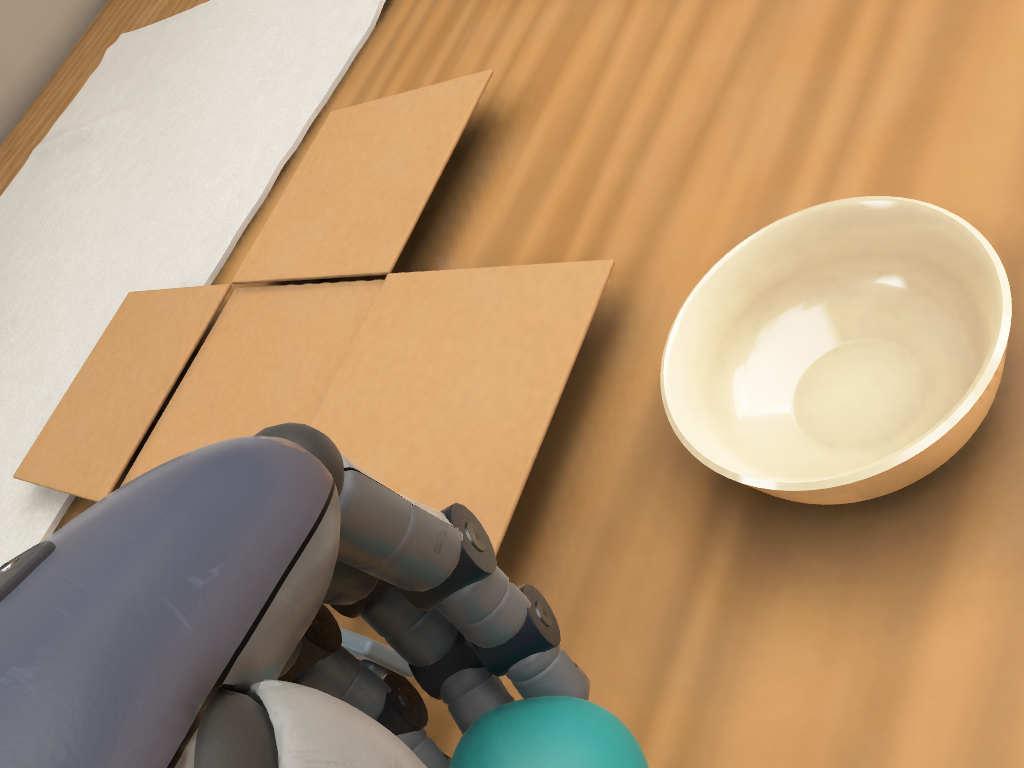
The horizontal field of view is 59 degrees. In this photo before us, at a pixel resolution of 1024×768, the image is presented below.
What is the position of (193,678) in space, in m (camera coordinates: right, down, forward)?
(-0.032, 0.029, 0.091)

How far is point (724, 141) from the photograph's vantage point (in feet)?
1.417

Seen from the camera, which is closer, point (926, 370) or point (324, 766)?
point (324, 766)

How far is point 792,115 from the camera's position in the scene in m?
0.414

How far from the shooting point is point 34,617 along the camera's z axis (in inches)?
3.49

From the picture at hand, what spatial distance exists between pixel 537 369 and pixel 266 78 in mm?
589

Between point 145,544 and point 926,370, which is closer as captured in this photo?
point 145,544

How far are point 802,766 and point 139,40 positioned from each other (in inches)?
49.13

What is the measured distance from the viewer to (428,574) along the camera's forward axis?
6.54 inches

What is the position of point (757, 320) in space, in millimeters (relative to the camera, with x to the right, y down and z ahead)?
(91, -24, 337)

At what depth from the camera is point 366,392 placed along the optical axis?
44.3 centimetres

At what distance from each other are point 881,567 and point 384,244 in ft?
1.054

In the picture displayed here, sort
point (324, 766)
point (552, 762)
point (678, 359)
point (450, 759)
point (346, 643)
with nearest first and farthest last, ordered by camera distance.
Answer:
point (324, 766) < point (552, 762) < point (450, 759) < point (346, 643) < point (678, 359)

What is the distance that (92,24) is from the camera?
1480 millimetres

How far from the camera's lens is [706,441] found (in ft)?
0.989

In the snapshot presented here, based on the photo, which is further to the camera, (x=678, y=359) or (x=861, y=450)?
(x=678, y=359)

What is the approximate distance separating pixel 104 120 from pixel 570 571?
968 mm

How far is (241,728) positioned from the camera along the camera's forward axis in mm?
92

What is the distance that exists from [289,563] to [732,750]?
0.701ft

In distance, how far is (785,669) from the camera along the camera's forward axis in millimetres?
285

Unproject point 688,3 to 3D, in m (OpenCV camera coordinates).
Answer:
(0.099, -0.214, 0.511)

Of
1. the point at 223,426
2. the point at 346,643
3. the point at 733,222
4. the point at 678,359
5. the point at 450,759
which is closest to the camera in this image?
the point at 450,759

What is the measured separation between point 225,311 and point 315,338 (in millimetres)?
115
